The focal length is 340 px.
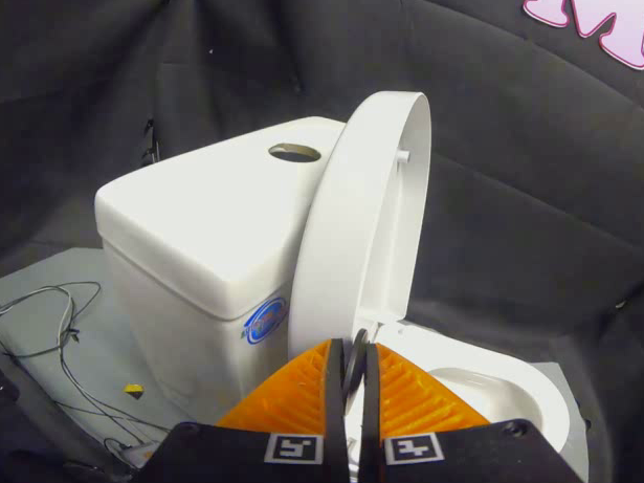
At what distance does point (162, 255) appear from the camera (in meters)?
0.171

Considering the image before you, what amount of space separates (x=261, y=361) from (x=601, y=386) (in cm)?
125.6

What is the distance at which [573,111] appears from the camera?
0.564 m

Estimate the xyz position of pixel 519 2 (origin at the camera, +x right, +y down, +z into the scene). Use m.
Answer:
(0.422, -0.588, 0.473)

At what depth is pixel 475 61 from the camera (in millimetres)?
591

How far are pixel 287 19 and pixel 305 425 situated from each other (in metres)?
0.899

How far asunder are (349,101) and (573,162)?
57.1 cm

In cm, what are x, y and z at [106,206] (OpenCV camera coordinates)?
(-13.8, -2.0, 18.6)

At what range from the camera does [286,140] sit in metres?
0.327

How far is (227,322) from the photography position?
0.582 feet

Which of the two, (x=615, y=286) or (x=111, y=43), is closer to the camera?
(x=111, y=43)

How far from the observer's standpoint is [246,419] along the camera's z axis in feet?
0.308

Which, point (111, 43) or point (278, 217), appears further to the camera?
point (111, 43)

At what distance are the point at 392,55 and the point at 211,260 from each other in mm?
717

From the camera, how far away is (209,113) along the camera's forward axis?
90.6 centimetres

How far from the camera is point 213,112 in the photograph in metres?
0.906

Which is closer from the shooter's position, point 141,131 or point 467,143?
point 467,143
